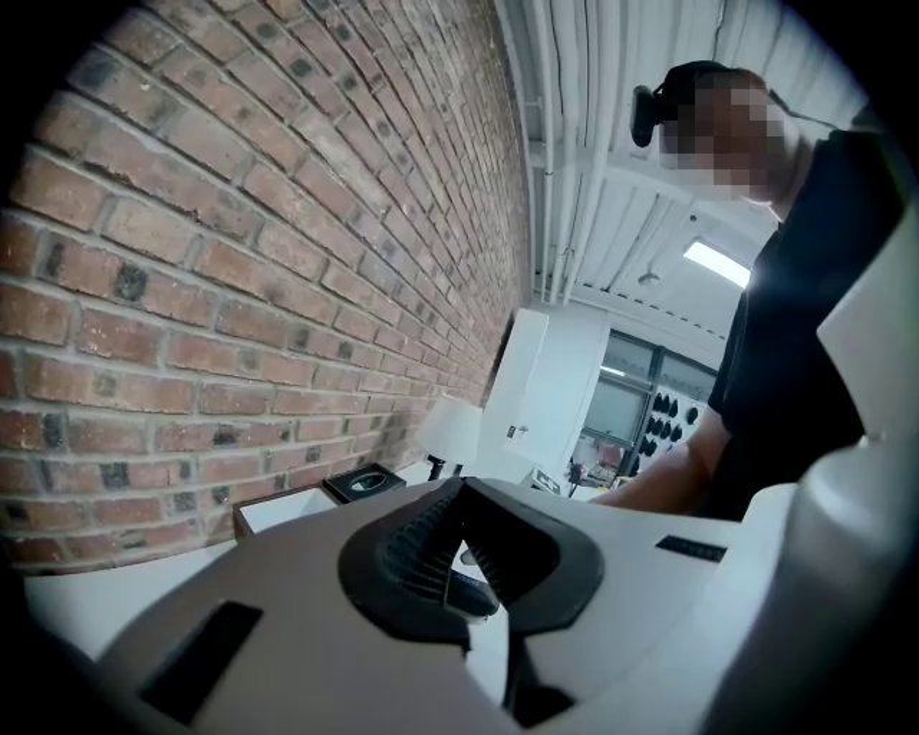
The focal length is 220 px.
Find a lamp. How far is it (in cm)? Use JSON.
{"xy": [448, 432], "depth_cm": 61.5}
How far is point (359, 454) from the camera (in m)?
0.554
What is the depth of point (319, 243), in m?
0.288
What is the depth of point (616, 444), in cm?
259.7
